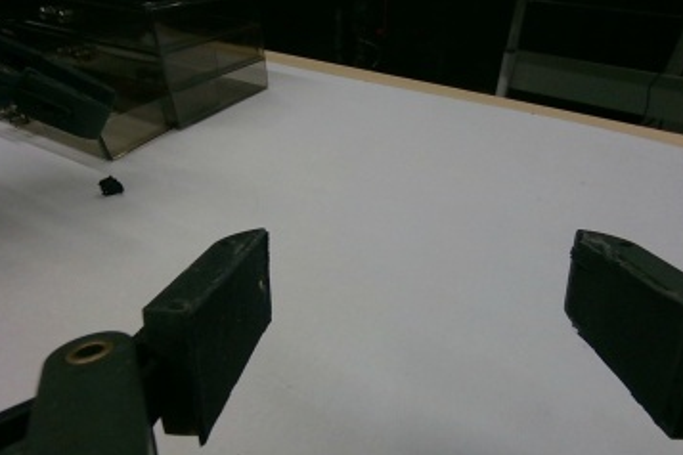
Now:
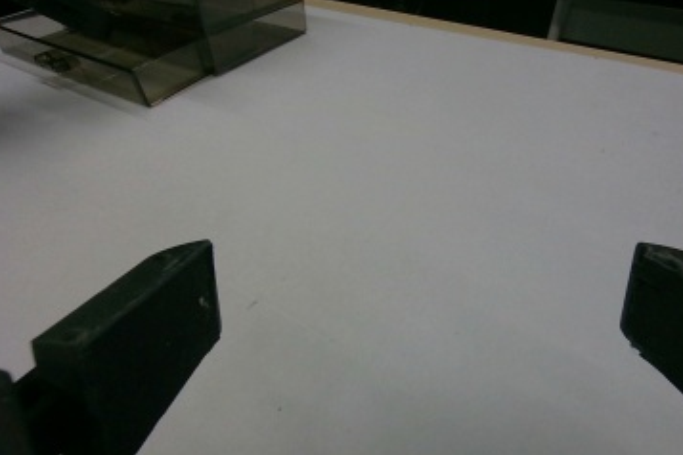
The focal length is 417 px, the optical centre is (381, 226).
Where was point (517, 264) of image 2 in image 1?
[464, 307]
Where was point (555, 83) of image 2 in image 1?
[498, 136]
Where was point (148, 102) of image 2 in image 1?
[110, 155]
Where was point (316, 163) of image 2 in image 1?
[277, 214]
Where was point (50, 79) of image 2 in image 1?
[6, 131]
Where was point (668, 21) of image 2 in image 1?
[601, 75]
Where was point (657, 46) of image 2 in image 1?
[593, 97]
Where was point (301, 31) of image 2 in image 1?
[263, 87]
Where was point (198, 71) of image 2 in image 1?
[161, 125]
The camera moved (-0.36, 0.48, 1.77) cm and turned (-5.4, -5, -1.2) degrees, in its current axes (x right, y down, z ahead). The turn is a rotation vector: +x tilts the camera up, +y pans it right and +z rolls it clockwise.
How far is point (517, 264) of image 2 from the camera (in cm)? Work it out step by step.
Same point in image 1: (464, 307)
Lens distortion: small
Corrected for the turn = (464, 307) rotated by (5.4, 5, 1.2) degrees = (500, 270)
Shift in x = 500 − 517 = -17 px
Pixels from centre = 500 − 381 = 119 px
Depth = (focal length × move right − pixels from centre × move ahead) / shift = (417 × (-0.36) − 119 × 1.77) / (-17) = (-150.12 − 210.63) / (-17) = -360.75 / (-17) = 21.2 cm
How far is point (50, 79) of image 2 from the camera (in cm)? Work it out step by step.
Same point in image 1: (6, 131)
Lens distortion: small
Corrected for the turn = (6, 131) rotated by (5.4, 5, 1.2) degrees = (61, 90)
Shift in x = 61 − 50 = 11 px
Pixels from centre = 61 − 381 = -320 px
Depth = (focal length × move right − pixels from centre × move ahead) / shift = (417 × (-0.36) − (-320) × 1.77) / 11 = (-150.12 − (-566.4)) / 11 = 416.28 / 11 = 37.8 cm
